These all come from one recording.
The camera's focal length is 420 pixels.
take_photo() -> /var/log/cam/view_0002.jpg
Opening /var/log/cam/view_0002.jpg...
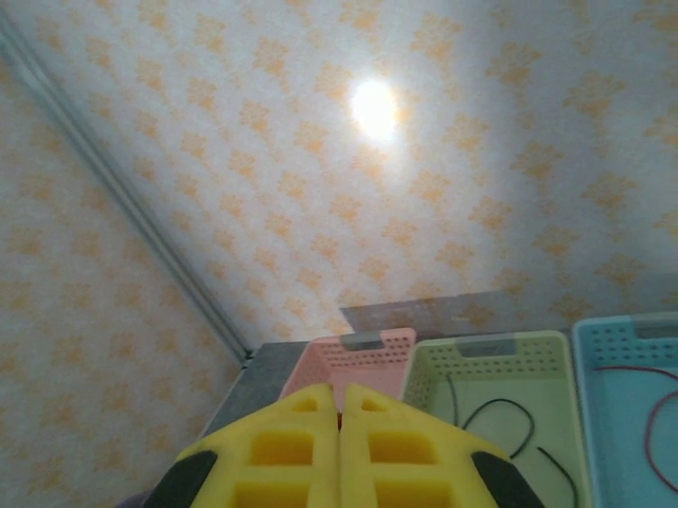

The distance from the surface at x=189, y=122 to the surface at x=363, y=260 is 0.371 metres.
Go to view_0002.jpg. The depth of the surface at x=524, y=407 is 0.558 metres.
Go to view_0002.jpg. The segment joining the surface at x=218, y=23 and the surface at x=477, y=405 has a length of 0.644 metres.
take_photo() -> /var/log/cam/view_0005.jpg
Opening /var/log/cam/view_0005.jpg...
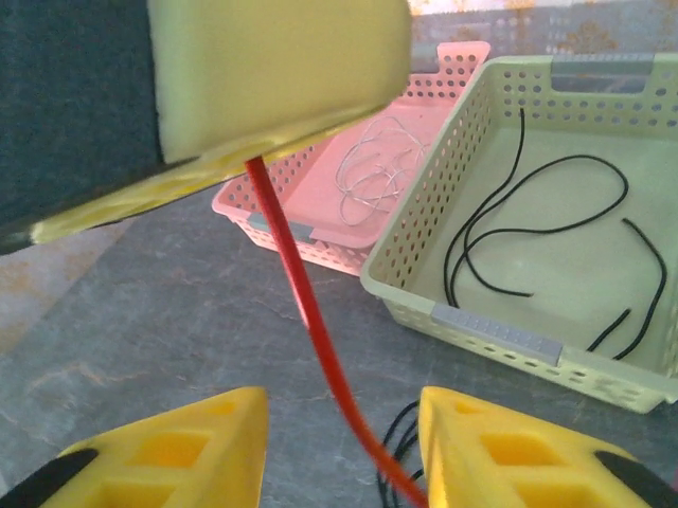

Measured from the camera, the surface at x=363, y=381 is 0.353 metres away.
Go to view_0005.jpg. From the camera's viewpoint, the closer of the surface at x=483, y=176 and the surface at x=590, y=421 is the surface at x=590, y=421.
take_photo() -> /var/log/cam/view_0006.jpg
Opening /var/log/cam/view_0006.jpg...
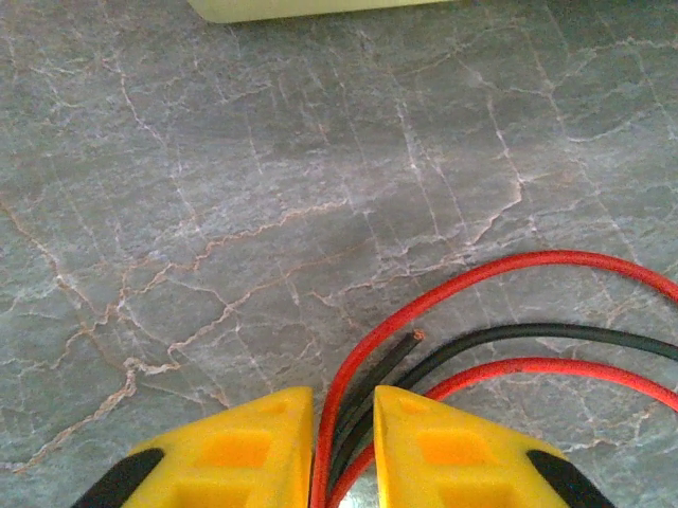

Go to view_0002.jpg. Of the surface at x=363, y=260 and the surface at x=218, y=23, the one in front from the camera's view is the surface at x=218, y=23.
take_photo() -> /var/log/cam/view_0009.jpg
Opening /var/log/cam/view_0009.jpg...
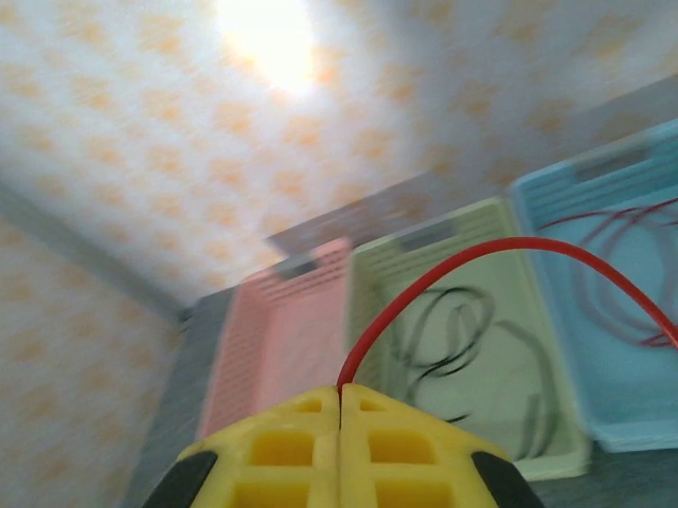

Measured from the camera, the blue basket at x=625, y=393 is 0.368 metres away.
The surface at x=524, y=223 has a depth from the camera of 0.443 metres.
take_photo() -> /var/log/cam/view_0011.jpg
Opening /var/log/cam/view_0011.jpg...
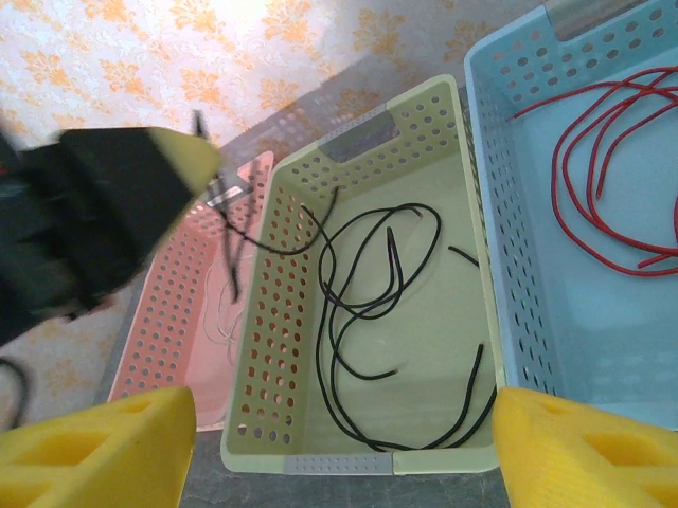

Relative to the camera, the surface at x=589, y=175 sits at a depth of 0.306 metres.
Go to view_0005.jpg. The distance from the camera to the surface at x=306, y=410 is 0.354 metres.
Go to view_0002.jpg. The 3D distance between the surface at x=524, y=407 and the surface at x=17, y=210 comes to 0.831 metres.
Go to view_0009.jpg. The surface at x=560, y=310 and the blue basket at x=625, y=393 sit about 0.101 metres from each other.
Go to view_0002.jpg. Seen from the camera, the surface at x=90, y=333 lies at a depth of 0.731 metres.
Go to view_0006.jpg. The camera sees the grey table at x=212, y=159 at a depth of 0.102 metres.
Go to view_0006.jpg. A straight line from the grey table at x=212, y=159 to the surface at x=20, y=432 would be 0.086 metres long.
